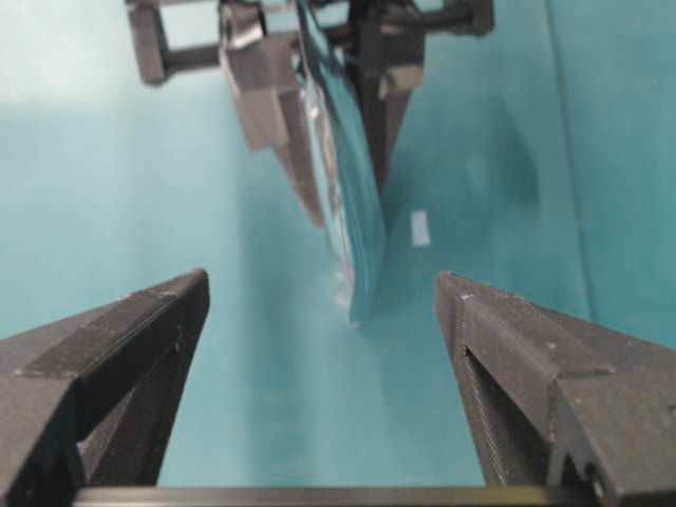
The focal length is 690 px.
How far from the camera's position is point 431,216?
1.226ft

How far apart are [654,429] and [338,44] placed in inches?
9.30

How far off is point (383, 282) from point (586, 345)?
0.269 metres

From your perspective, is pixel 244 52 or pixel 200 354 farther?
pixel 200 354

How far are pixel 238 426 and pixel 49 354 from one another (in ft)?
0.894

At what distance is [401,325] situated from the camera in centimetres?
36.6

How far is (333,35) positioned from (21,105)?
202 mm

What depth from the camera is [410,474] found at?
0.355m

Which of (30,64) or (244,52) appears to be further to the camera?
(30,64)

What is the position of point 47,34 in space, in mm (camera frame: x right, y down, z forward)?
(-163, -131, 391)

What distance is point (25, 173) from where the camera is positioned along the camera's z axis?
37.9cm

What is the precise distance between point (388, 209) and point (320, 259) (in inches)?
1.81

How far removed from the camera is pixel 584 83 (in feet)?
1.260

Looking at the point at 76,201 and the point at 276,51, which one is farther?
the point at 76,201

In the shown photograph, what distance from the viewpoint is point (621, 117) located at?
381mm

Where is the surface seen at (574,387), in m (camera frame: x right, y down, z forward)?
(0.031, 0.016, 0.088)

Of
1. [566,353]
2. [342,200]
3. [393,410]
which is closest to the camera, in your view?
[566,353]

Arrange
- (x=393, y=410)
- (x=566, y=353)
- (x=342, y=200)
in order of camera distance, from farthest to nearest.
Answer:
(x=393, y=410)
(x=342, y=200)
(x=566, y=353)

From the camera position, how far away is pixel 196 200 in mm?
376

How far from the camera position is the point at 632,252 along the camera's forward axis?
1.216ft

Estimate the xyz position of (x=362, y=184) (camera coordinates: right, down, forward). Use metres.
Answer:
(0.012, -0.032, 0.276)

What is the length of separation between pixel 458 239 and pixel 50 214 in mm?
223

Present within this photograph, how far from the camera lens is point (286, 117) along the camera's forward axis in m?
0.289
